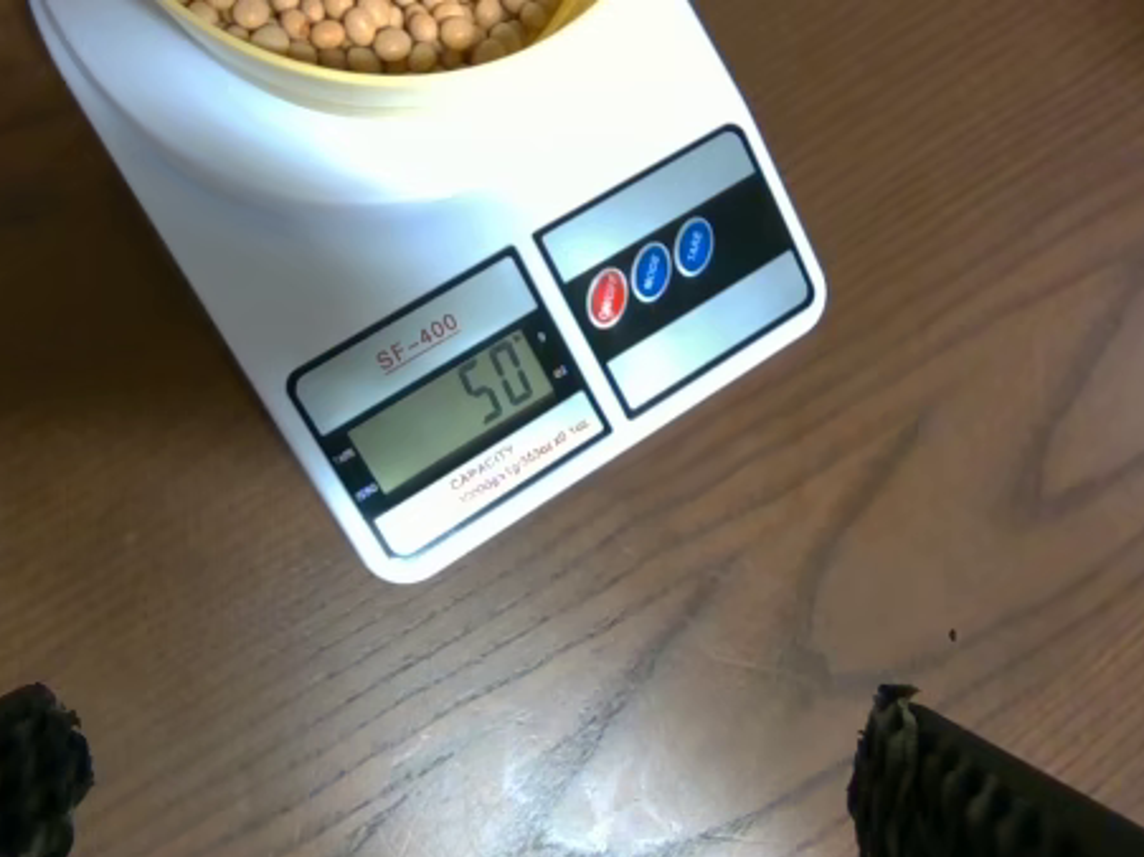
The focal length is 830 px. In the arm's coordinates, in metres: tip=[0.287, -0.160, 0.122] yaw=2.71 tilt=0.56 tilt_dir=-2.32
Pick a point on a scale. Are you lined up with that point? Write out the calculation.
Scale: at (244, 176)
Where the gripper would land: (380, 614)
Gap right in the image ≈ -0.036 m
Gap up in the image ≈ 0.105 m
Image right, in the arm's axes = (cos(yaw), sin(yaw)) = (cos(2.71), sin(2.71)) = (-0.908, 0.418)
Image up, in the arm's axes = (-sin(yaw), cos(yaw)) = (-0.418, -0.908)
Move = gap right * image right + gap up * image up = -0.036 * (-0.908, 0.418) + 0.105 * (-0.418, -0.908) = (-0.011, -0.110) m
Goal = tip + move = (0.287, -0.160) + (-0.011, -0.110) = (0.276, -0.270) m
Length of the move = sqrt((-0.011)^2 + (-0.110)^2) = 0.111 m
Lined up (within 0.02 m)? 0.111 >= 0.02, so no
